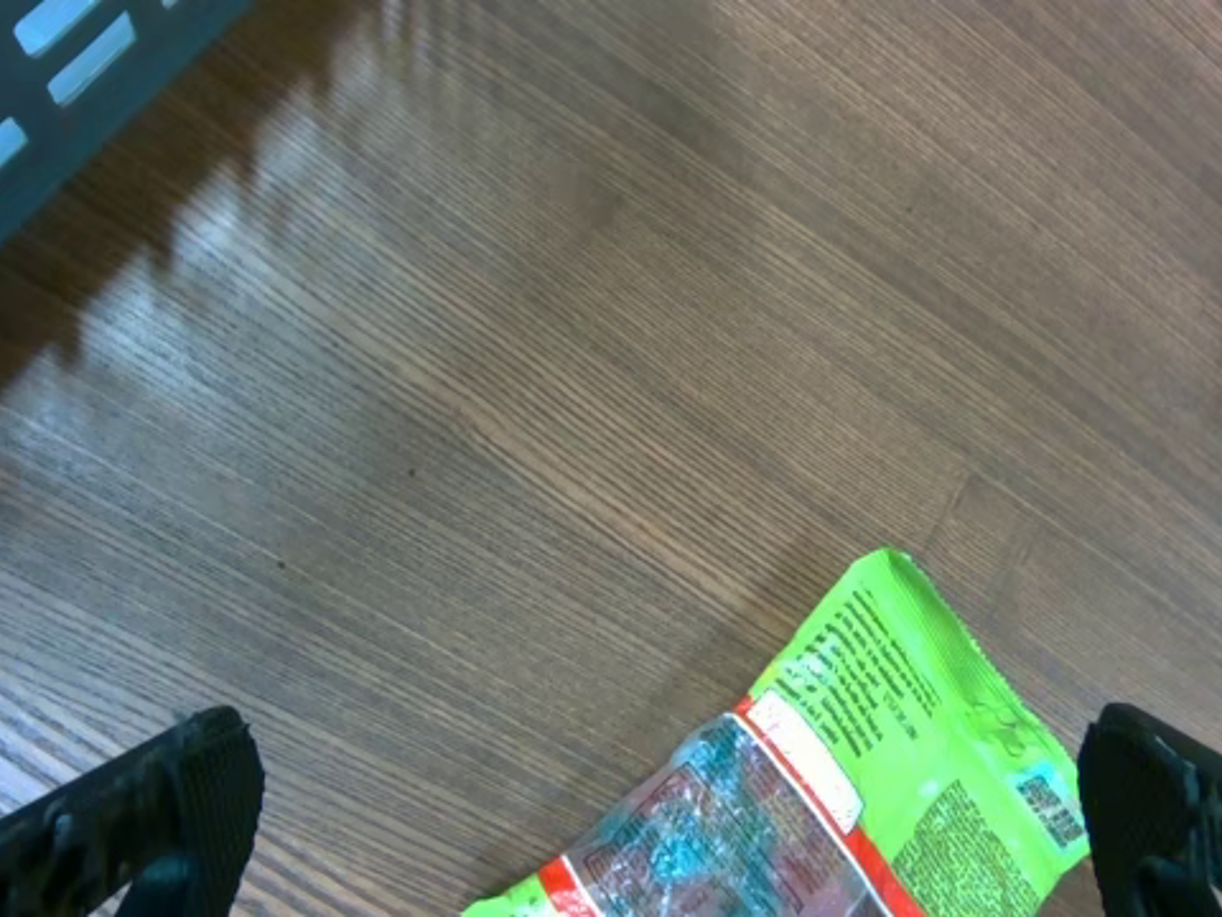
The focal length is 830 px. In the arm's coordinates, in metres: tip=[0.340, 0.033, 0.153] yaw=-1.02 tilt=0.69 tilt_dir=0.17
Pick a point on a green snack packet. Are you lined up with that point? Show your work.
Green snack packet: at (866, 798)
Spot straight below the gripper: (508, 662)
Offset right in the image ≈ 0.110 m
Offset up in the image ≈ -0.041 m
Image right, in the arm's axes = (cos(yaw), sin(yaw)) = (cos(-1.02), sin(-1.02)) = (0.523, -0.852)
Image up, in the arm's axes = (-sin(yaw), cos(yaw)) = (0.852, 0.523)
Move = offset right × image right + offset up × image up = 0.110 × (0.523, -0.852) + (-0.041) × (0.852, 0.523) = (0.023, -0.115) m
Goal = tip + move = (0.340, 0.033) + (0.023, -0.115) = (0.363, -0.082) m
Length of the move = √(0.023² + (-0.115)²) = 0.117 m
Lined up (within 0.02 m)? 0.117 ≥ 0.02, so no
